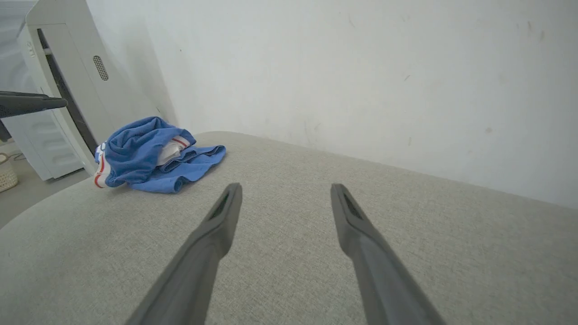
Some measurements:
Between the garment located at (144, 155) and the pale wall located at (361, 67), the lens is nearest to the garment.
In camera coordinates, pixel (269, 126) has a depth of 28.2 in.
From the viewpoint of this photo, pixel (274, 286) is 7.3 in away.
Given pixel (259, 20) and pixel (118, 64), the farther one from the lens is pixel (118, 64).
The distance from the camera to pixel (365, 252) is 2.8 in.
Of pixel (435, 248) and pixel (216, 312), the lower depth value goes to pixel (216, 312).
